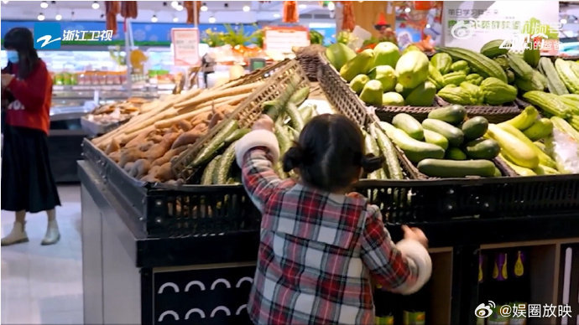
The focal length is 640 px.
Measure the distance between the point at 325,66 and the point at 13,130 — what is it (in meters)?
3.08

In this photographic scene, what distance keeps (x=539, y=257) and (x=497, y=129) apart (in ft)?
1.62

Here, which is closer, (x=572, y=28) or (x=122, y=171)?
(x=122, y=171)

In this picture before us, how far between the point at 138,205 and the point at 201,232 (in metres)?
0.23

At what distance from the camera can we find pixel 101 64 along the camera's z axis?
351 inches

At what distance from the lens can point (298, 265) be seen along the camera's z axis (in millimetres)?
1638

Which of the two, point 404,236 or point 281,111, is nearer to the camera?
point 404,236

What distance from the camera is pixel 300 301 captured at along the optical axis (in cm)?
163

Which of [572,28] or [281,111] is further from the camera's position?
[572,28]

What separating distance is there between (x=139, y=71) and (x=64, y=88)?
3.78 feet

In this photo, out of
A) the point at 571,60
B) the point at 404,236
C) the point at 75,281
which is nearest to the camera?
the point at 404,236

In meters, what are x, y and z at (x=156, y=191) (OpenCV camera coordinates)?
(-0.36, 0.08, 1.76)

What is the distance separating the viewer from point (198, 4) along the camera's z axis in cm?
704

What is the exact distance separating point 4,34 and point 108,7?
3.93 feet

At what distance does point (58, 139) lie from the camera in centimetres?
785

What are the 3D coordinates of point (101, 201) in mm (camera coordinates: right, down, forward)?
(-720, 149, 2451)

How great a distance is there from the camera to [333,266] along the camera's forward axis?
162 cm

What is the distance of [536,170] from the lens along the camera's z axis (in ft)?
7.50

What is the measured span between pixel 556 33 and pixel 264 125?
191 cm

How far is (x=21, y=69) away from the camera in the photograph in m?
4.36

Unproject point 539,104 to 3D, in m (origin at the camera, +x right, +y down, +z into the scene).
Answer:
(1.04, -0.24, 2.67)

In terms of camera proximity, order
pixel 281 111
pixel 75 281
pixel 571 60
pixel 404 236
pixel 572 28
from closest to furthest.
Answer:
pixel 404 236
pixel 281 111
pixel 571 60
pixel 75 281
pixel 572 28

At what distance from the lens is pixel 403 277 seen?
1666 millimetres
